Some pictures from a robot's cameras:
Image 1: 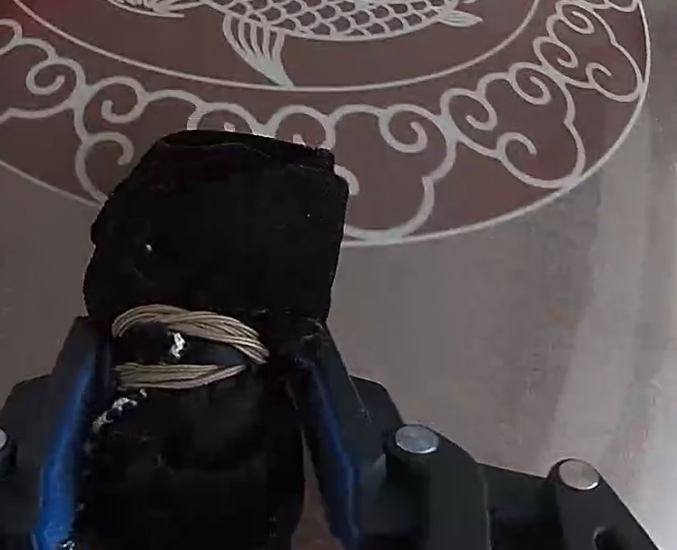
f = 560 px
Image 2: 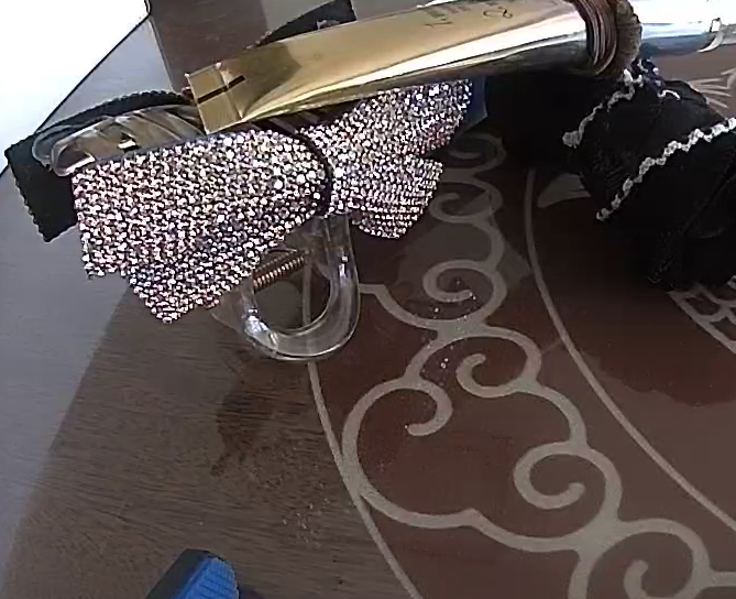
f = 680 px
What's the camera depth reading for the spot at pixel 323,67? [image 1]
I'd say 16.7 cm.
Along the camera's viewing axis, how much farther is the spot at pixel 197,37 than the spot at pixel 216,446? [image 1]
It's 6.7 cm deeper.
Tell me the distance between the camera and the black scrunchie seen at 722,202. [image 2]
Approximately 11.5 cm.
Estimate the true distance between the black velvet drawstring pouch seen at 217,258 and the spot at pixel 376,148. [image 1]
7.0 cm or so.
